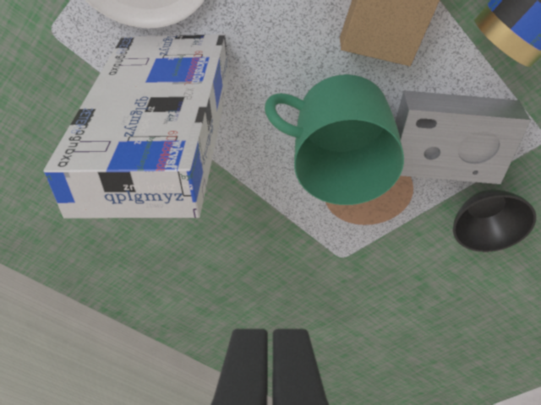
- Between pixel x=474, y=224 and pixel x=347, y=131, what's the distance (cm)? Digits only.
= 19
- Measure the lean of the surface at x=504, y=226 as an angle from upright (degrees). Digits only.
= 36
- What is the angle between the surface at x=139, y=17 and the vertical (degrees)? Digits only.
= 60
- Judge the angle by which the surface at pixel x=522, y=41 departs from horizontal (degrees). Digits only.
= 9
